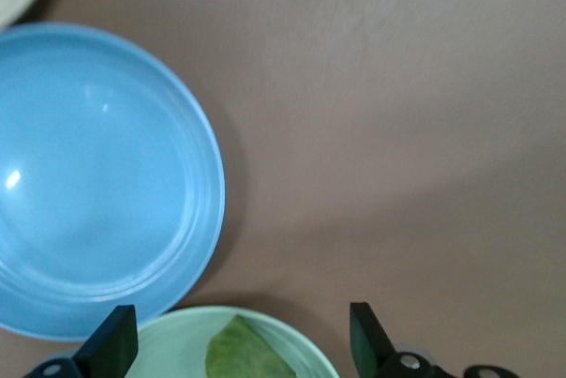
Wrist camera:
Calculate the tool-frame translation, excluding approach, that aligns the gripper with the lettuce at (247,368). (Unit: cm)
left: 0.3 and down: 8.4
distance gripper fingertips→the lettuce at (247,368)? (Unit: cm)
11.5
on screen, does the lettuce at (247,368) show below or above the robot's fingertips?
below
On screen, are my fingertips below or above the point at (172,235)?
below
